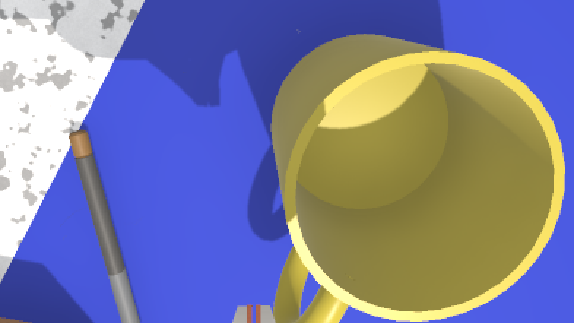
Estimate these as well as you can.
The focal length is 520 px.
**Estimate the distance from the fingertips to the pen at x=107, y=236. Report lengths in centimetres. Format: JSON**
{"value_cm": 9.9}

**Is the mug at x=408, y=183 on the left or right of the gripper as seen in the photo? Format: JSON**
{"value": "right"}

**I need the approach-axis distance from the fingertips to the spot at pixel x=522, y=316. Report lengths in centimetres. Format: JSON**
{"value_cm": 8.7}

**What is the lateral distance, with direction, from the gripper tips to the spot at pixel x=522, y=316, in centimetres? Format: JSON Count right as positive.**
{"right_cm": 12.2}

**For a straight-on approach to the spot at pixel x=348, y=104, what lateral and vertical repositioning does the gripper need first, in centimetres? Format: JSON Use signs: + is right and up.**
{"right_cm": 3.8, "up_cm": 4.0}

